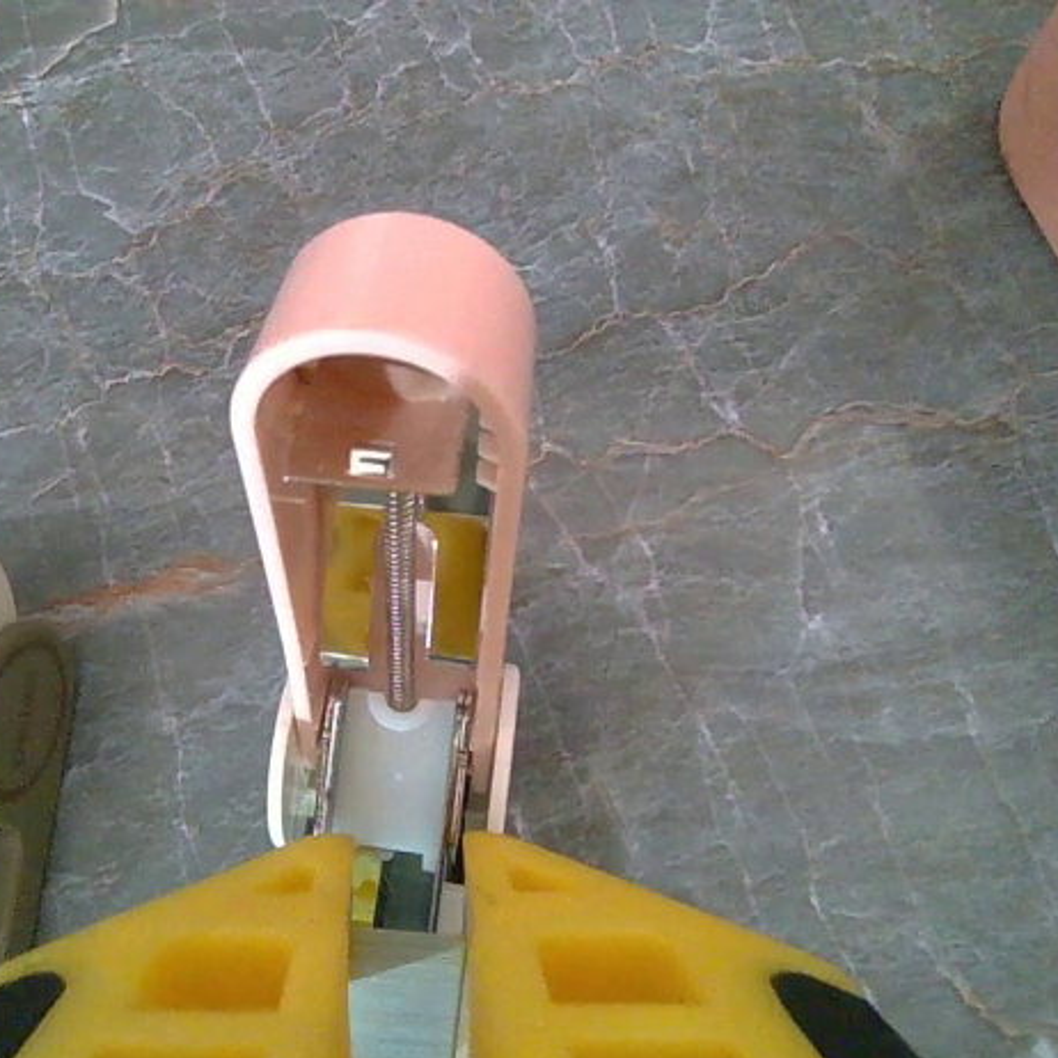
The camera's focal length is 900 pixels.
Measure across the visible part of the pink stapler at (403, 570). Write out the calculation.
Physical size: about 2.2 cm
Edges: (263, 564), (510, 576)
Size in the image = sqrt((510 - 263)^2 + (576 - 564)^2) = 247 px
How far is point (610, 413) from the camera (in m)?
0.128
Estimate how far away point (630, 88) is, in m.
0.135
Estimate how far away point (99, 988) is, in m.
0.062
